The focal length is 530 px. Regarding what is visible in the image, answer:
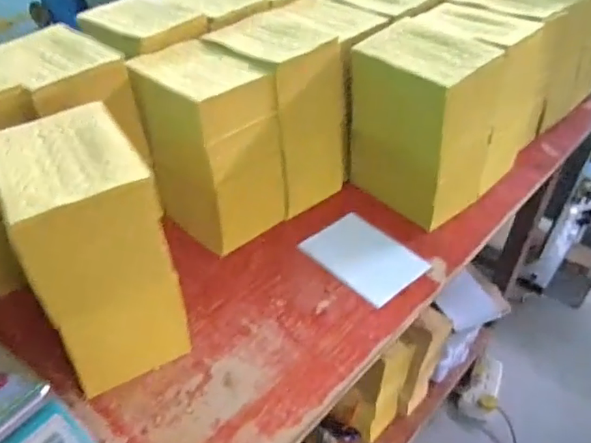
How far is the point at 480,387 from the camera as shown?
148.8 cm

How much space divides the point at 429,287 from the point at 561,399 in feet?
3.494

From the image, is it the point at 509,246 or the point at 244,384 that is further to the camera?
the point at 509,246

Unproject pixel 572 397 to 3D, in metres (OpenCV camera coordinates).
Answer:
(0.777, 0.494, 1.482)

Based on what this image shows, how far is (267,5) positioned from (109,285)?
51.0 centimetres

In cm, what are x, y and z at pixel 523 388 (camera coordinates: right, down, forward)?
(64.9, 47.8, 150.8)

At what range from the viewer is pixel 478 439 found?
1419 millimetres

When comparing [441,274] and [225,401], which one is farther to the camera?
[441,274]

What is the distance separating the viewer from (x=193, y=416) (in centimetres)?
54.1

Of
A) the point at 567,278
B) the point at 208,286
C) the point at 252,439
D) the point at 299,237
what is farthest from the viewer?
the point at 567,278

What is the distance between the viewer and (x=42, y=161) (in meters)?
0.483

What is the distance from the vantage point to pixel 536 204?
1058 millimetres

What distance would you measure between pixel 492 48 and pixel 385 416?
2.379 ft

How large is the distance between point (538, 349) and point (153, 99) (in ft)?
4.721

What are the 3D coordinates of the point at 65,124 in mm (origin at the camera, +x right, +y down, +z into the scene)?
(-230, -98, 530)

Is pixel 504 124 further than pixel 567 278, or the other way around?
pixel 567 278

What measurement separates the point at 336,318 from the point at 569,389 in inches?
46.56

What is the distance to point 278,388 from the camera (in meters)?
0.564

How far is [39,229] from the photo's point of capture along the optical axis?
427 mm

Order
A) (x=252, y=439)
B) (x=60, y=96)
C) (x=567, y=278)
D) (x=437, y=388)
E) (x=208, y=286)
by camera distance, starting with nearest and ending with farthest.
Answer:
(x=252, y=439)
(x=60, y=96)
(x=208, y=286)
(x=437, y=388)
(x=567, y=278)

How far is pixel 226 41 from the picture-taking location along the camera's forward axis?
721mm

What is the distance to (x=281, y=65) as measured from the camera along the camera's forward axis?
25.50 inches

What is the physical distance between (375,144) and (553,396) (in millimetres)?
1123
